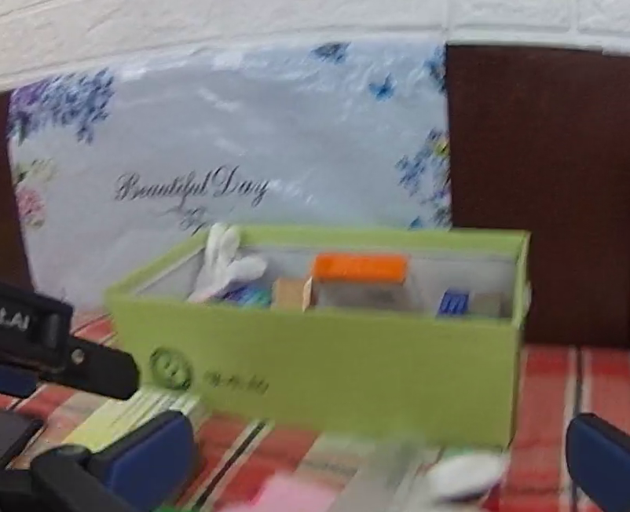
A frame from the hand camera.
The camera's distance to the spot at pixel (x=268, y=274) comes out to 522 millimetres.
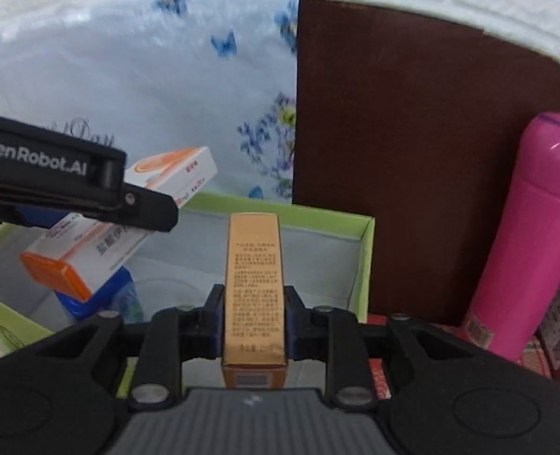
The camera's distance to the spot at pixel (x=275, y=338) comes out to 107 millimetres.
